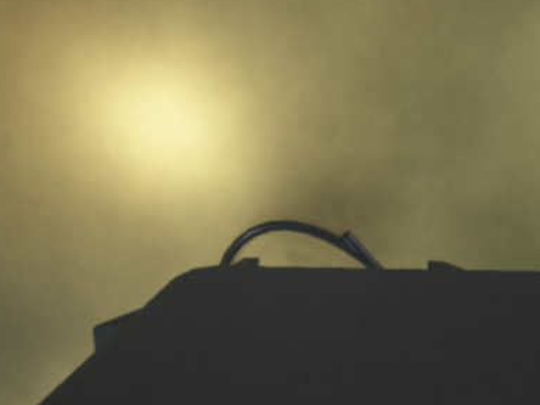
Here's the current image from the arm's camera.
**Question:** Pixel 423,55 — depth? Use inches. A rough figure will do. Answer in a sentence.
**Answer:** The depth of pixel 423,55 is 7 inches.

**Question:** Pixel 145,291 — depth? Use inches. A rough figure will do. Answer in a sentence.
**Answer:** The depth of pixel 145,291 is 8 inches.

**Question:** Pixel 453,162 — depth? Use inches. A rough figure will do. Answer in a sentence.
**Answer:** The depth of pixel 453,162 is 7 inches.

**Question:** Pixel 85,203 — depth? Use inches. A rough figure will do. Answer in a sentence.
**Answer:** The depth of pixel 85,203 is 8 inches.

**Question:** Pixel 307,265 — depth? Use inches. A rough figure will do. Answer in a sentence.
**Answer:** The depth of pixel 307,265 is 8 inches.

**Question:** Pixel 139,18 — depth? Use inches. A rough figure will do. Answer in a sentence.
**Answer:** The depth of pixel 139,18 is 7 inches.

